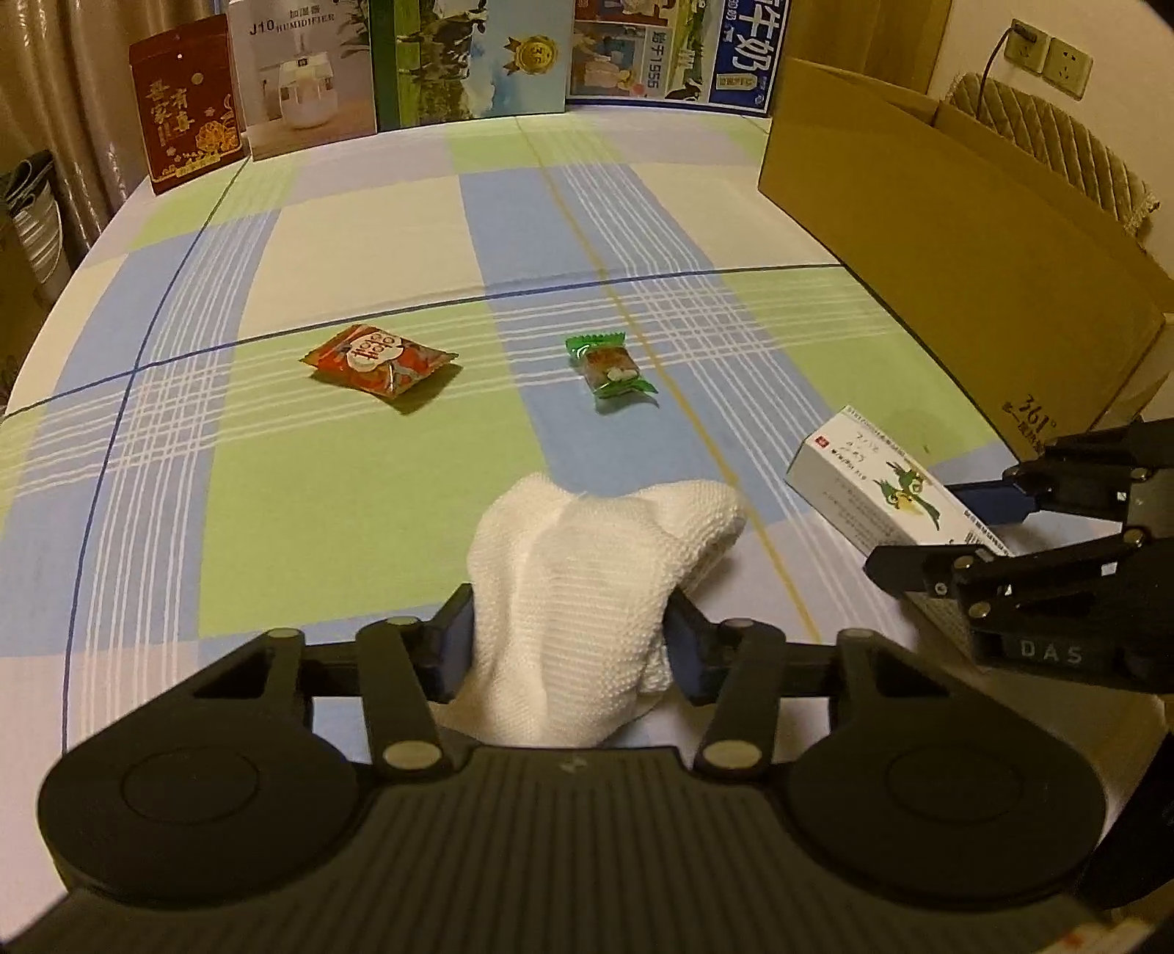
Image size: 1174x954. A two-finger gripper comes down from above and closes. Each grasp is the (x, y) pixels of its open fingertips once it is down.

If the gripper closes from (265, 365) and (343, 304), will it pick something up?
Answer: No

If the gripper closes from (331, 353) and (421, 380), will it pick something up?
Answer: No

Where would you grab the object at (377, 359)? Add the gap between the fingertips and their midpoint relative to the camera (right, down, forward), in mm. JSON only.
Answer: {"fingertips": [[339, 404], [406, 332]], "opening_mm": 54, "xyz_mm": [-95, -48, 245]}

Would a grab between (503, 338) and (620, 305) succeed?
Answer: No

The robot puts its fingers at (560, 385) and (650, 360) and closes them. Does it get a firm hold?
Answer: Yes

